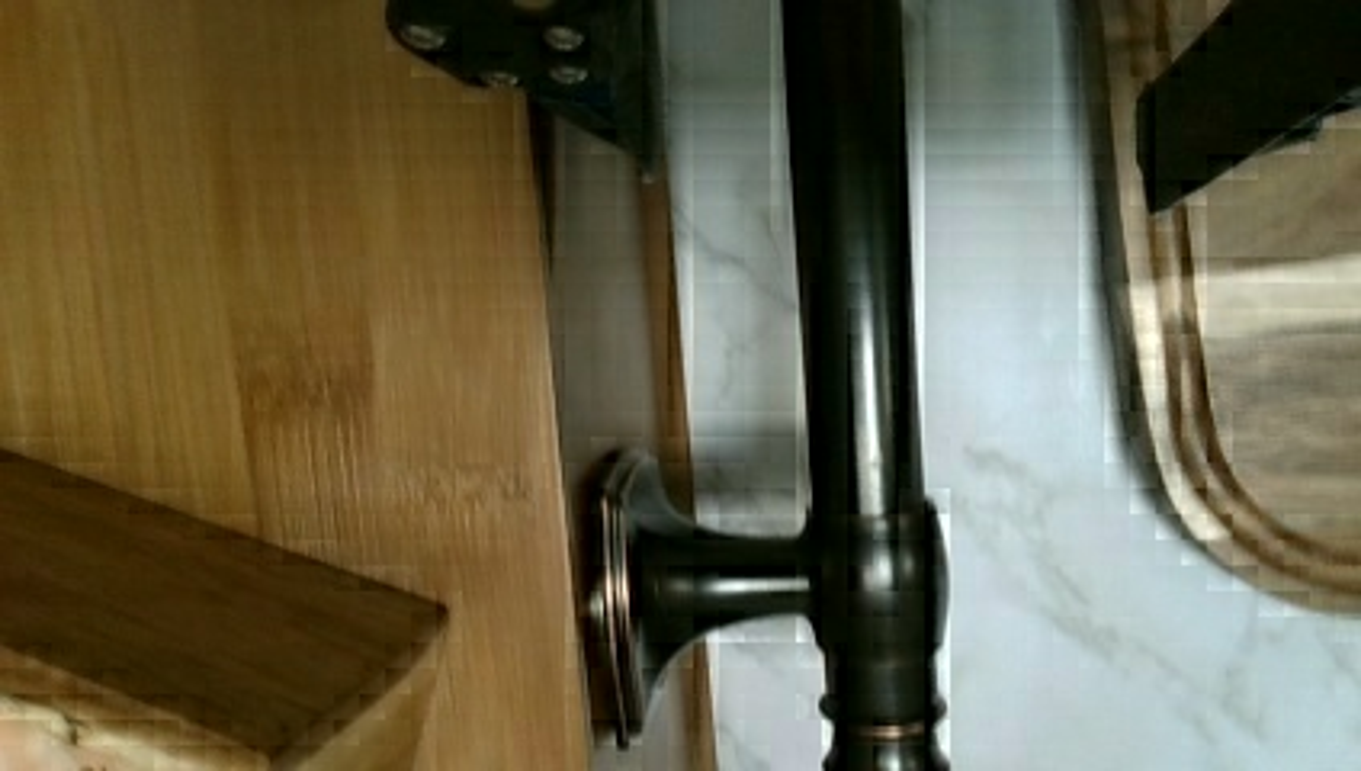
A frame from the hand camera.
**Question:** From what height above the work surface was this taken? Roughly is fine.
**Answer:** Around 264 mm

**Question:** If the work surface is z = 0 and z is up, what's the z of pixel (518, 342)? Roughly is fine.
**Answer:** Around 126 mm

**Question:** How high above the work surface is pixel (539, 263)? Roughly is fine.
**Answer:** Around 126 mm

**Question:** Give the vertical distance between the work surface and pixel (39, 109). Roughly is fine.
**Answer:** Around 126 mm

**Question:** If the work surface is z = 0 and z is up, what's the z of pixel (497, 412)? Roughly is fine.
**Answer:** Around 127 mm

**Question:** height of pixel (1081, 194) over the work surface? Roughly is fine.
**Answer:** Around 0 mm

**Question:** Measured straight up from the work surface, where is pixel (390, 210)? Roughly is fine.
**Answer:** Around 126 mm

